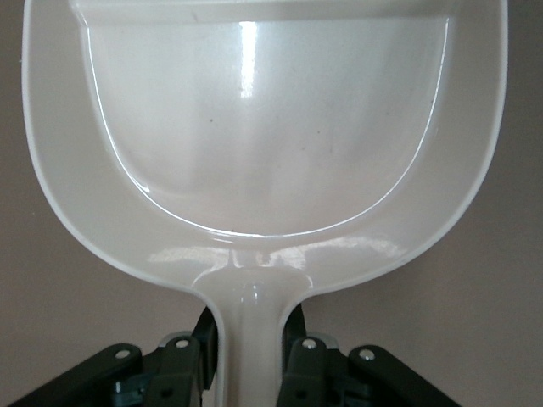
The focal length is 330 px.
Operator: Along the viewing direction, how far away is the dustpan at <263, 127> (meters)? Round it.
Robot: about 0.21 meters
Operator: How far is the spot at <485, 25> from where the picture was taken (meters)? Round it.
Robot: about 0.17 meters
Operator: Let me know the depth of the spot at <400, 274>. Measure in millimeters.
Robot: about 230 millimeters
